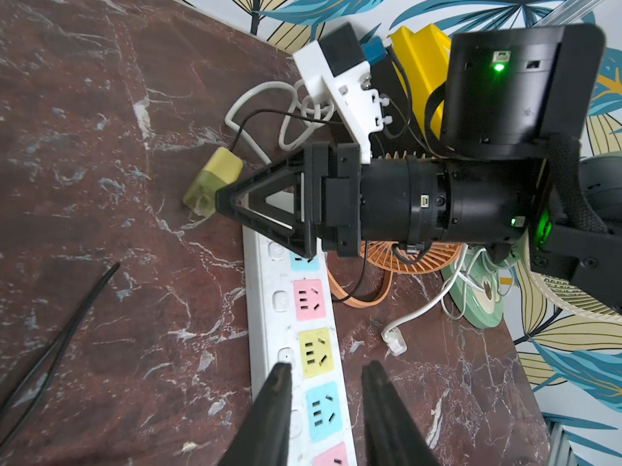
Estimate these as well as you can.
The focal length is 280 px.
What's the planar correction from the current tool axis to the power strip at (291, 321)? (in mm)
29 mm to the left, 100 mm down
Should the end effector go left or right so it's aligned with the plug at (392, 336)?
Right
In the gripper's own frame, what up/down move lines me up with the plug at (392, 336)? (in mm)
179 mm down
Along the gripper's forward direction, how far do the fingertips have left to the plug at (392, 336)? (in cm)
16.8 cm
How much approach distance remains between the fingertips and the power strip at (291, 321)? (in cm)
11.6 cm
